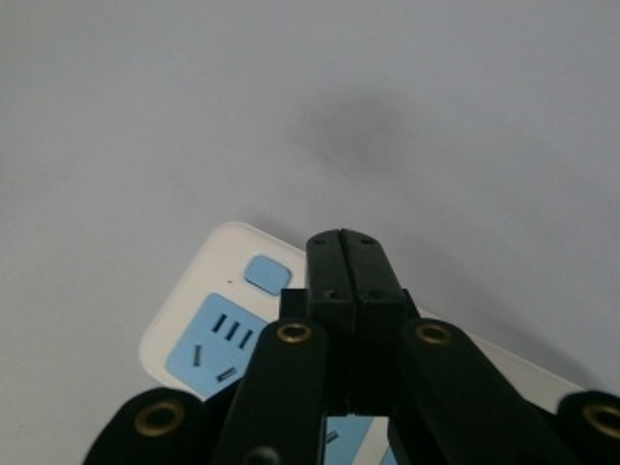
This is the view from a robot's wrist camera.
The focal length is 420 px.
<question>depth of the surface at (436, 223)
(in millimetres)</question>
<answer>About 194 mm.</answer>
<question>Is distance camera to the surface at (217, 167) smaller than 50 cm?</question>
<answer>Yep.</answer>
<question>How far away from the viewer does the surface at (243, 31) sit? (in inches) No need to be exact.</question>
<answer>About 10 in.</answer>
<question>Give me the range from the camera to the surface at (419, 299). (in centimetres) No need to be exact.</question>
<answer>About 18 cm.</answer>
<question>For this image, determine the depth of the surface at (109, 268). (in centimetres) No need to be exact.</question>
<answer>About 21 cm.</answer>
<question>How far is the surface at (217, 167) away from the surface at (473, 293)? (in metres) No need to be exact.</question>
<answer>About 0.14 m.</answer>
